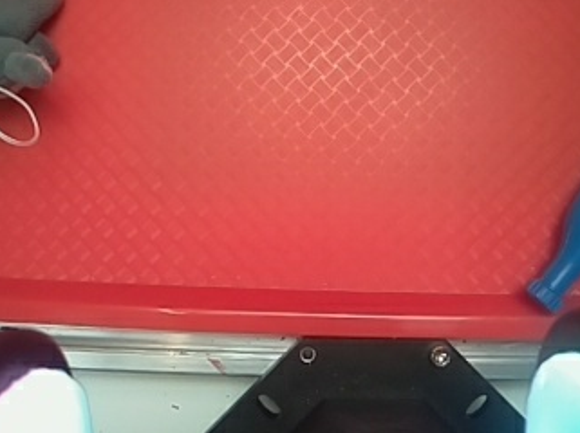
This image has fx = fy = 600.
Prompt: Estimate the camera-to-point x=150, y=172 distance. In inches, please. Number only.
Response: 11.4

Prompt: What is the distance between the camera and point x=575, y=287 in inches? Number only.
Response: 11.2

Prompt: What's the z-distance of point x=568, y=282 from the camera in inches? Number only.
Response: 10.8

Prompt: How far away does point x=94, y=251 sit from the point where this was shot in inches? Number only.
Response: 11.4

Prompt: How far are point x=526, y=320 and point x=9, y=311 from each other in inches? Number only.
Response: 9.5

